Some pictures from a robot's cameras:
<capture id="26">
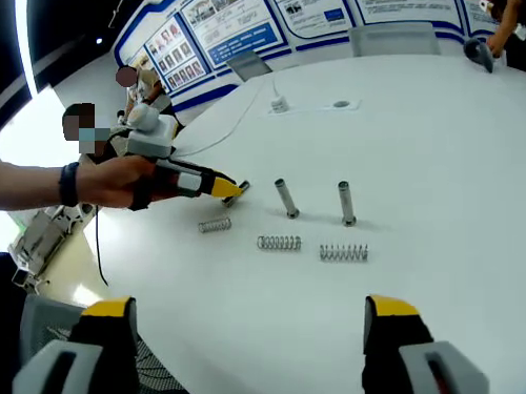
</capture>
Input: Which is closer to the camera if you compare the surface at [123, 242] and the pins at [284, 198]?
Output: The pins at [284, 198]
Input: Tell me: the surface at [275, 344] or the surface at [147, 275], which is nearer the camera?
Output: The surface at [275, 344]
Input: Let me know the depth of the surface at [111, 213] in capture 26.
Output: 22.6 inches
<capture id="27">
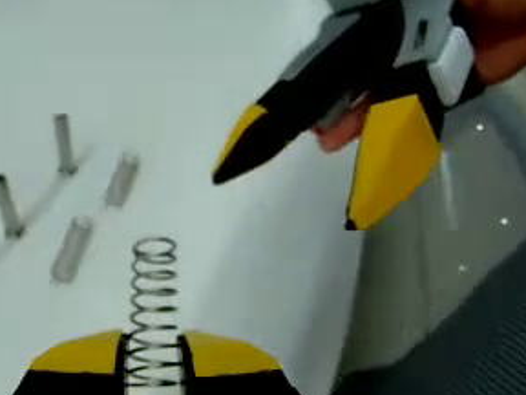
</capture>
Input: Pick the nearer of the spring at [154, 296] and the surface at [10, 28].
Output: The spring at [154, 296]
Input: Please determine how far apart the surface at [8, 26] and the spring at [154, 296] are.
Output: 18.9 inches
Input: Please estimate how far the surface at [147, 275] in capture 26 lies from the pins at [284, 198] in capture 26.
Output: 9.7 inches
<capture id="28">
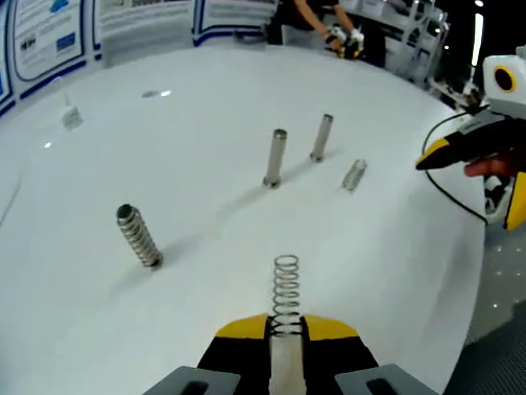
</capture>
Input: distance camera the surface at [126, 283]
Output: 5.2 inches
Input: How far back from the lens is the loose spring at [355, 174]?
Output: 9.0 inches
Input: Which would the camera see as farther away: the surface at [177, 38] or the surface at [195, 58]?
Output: The surface at [177, 38]
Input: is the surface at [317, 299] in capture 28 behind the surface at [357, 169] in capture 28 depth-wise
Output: Nope
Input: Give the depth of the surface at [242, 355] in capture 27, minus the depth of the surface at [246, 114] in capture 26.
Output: -22.5 inches
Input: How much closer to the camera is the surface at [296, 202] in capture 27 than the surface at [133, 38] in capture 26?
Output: 90.7 inches
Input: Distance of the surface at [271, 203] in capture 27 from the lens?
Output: 13.1 inches
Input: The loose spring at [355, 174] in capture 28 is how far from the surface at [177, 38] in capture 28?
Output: 40.1 inches
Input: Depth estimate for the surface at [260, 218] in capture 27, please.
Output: 12.6 inches
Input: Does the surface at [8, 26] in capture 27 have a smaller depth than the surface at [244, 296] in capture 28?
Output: Nope
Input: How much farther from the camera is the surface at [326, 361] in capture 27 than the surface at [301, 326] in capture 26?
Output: 2.8 inches
